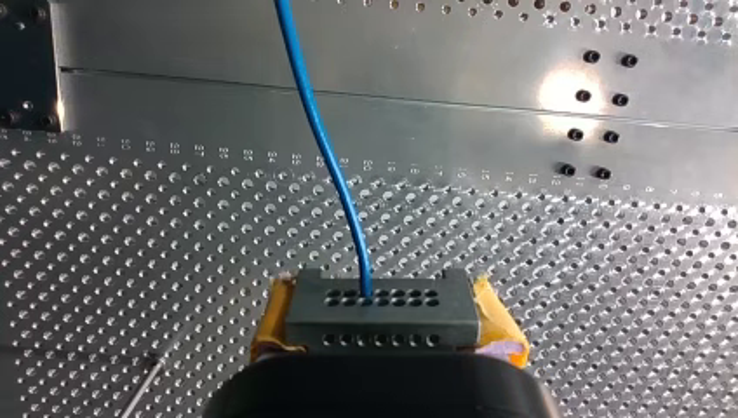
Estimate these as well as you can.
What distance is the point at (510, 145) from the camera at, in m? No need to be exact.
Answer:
about 0.43 m
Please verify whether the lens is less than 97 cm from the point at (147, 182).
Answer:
yep
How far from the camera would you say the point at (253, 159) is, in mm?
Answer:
about 436 mm
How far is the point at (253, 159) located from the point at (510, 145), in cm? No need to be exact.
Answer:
about 21 cm
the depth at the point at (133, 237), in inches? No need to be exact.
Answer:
about 18 in
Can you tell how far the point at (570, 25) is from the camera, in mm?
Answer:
about 405 mm
